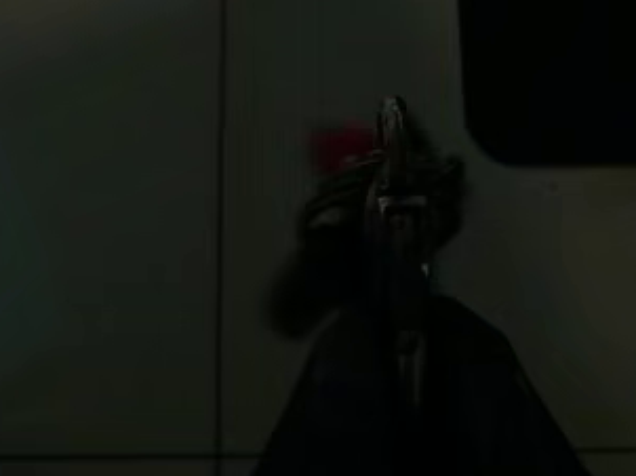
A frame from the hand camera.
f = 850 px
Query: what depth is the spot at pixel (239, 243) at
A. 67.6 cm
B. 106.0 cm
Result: A.
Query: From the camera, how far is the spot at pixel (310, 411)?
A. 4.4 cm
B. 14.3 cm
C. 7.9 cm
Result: C.
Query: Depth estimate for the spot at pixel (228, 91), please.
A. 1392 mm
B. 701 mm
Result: B.
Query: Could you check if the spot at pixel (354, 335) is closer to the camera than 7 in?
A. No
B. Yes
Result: B.
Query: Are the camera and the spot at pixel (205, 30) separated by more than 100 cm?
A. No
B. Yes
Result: A.
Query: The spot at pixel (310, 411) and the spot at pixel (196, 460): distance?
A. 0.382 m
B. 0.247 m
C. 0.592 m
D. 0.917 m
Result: C.
